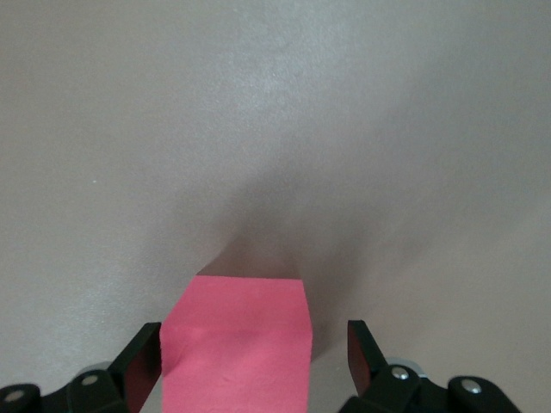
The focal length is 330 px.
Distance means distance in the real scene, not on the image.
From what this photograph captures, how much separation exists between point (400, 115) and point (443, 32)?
47 millimetres

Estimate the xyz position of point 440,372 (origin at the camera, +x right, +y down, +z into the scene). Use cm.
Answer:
(9.8, 10.0, 19.9)

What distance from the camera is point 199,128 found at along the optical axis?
0.583 feet

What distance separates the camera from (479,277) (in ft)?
0.626

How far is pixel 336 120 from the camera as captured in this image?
0.583 feet

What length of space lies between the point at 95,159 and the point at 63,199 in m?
0.029

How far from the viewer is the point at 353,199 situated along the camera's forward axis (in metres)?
0.184

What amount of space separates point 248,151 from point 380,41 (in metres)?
0.089

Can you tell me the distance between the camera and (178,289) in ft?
0.623

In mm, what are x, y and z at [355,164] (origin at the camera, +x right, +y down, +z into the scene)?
(43, -23, 181)

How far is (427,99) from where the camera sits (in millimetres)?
176

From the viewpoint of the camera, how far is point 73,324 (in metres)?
0.192

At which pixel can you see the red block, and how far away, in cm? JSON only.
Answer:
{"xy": [237, 353], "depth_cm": 12.9}

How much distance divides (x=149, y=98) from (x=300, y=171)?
89 mm

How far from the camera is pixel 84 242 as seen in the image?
0.610 feet
